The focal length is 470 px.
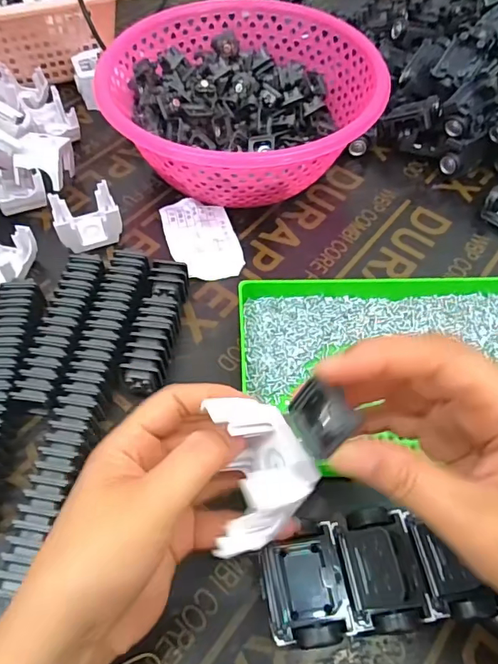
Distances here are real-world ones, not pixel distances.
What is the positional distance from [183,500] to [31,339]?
0.708ft

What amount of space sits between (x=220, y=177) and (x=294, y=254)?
0.099m

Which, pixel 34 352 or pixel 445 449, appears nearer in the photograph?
pixel 445 449

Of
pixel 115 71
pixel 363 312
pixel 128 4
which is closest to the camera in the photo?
pixel 363 312

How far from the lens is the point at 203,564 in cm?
29.6

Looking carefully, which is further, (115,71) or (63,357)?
(115,71)

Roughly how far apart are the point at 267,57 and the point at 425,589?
0.506 metres

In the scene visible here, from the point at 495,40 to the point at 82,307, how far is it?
1.651 ft

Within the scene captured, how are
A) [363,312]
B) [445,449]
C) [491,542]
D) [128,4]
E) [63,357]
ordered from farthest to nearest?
1. [128,4]
2. [363,312]
3. [63,357]
4. [445,449]
5. [491,542]

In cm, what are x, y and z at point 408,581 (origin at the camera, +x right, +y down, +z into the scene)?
(8.7, 13.6, 26.0)

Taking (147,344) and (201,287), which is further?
(201,287)

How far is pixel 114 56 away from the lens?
1.452ft

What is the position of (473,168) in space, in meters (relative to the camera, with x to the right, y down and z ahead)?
(0.233, -0.169, 0.506)

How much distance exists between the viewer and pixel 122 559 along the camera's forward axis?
0.604ft

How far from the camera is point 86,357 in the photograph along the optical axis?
34.3 centimetres

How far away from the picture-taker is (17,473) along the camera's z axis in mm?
320

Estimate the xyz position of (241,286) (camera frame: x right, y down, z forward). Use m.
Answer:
(-0.006, -0.035, 0.368)

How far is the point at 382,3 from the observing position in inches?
25.30

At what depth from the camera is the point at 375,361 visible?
17.4 cm

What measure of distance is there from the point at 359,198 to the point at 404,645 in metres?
0.379

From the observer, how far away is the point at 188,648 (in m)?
0.273

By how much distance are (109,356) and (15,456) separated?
0.096m

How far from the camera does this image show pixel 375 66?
1.455ft
